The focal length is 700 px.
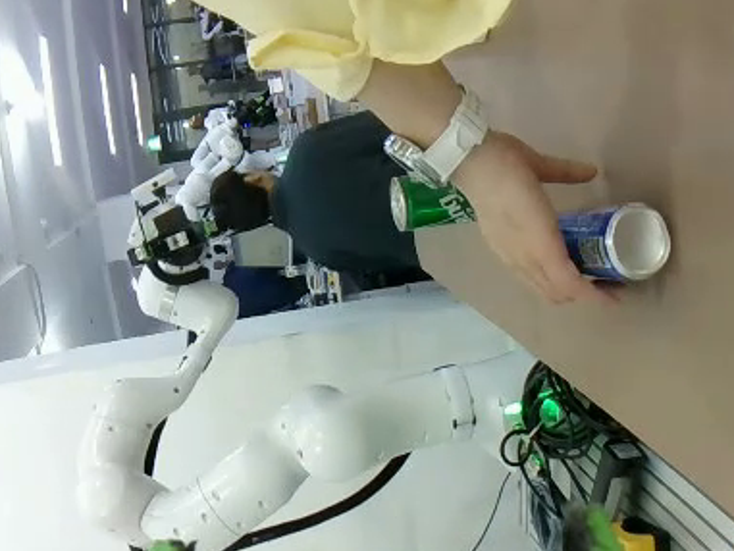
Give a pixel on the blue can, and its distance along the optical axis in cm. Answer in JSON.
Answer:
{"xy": [621, 241], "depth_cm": 45.2}

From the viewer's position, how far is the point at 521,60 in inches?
25.16

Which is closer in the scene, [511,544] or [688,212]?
[688,212]

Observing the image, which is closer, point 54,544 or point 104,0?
point 54,544

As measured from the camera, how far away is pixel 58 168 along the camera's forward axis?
4.54 metres

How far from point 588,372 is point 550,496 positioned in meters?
0.47

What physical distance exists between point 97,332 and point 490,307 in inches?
185.86

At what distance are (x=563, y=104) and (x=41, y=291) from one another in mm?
4032

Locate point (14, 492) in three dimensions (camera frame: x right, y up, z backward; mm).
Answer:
(-1085, -637, -1863)

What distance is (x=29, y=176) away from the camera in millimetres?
4004

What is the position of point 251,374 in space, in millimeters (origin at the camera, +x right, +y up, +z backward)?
(-317, -268, -1869)

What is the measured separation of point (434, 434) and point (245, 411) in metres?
1.03

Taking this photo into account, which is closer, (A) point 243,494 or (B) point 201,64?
(A) point 243,494

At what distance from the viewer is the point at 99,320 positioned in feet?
16.77

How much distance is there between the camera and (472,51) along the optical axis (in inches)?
29.92

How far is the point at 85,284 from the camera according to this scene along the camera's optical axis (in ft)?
16.07

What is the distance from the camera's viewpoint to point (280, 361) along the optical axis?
187.6 centimetres

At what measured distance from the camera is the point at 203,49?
5.83m
